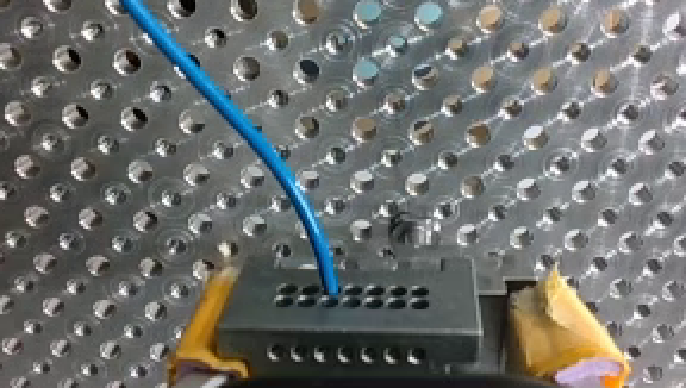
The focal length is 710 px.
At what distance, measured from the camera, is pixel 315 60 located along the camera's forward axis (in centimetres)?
24.3

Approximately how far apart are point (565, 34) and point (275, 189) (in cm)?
11.5

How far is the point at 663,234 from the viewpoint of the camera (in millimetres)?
263

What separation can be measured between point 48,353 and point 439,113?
189 millimetres

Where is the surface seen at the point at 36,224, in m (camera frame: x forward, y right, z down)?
(0.278, -0.115, 0.012)

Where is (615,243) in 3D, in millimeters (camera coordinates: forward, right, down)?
(265, 102, 19)

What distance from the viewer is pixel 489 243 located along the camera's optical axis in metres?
0.269

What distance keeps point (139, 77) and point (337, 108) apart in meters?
0.068

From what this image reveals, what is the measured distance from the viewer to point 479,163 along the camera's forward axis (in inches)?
10.03

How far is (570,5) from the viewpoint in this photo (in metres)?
0.229

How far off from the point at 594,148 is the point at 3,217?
219mm

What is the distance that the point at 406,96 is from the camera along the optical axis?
247 millimetres

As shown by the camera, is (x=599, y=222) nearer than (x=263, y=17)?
No

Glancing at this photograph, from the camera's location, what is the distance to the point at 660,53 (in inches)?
9.22

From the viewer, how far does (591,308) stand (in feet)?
0.925

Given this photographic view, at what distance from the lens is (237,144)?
0.259 m

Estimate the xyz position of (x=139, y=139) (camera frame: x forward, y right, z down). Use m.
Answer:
(0.260, -0.072, -0.019)

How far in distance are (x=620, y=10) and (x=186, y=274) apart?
184 mm

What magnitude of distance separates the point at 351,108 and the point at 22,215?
0.429 ft

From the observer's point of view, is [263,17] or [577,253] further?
[577,253]
